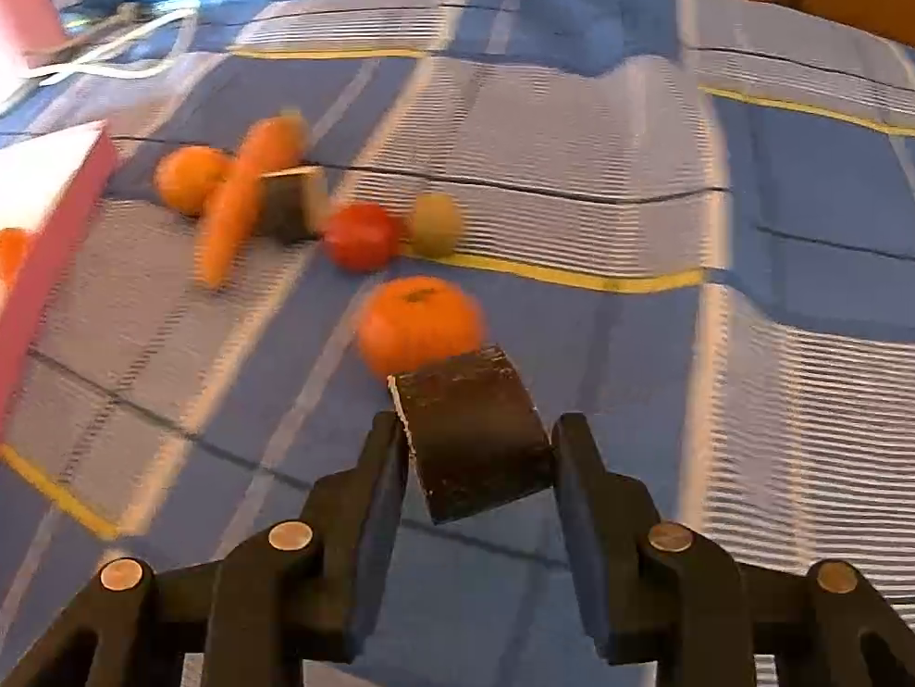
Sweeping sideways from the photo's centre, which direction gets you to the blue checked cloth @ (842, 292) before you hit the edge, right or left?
Right.
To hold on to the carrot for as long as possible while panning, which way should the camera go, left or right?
Left.
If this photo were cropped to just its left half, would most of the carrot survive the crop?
Yes.
